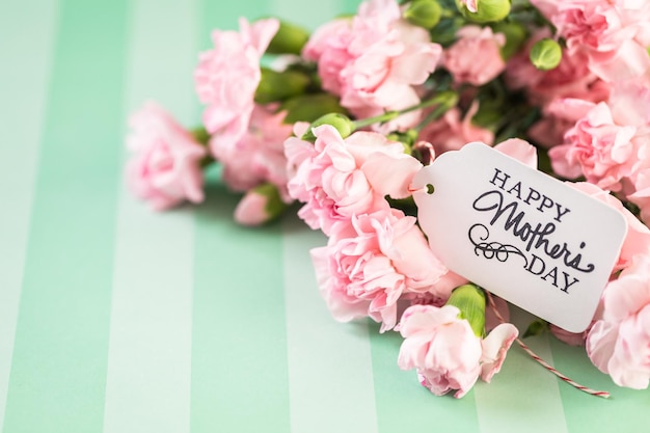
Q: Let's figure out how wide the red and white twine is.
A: 2 millimetres.
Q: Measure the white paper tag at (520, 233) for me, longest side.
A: 73 millimetres.
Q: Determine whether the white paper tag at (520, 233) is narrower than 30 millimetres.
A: Nope.
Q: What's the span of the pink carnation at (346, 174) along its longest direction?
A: 45 millimetres.
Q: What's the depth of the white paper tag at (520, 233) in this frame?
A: 458 millimetres.
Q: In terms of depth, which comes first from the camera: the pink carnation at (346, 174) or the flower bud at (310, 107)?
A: The pink carnation.
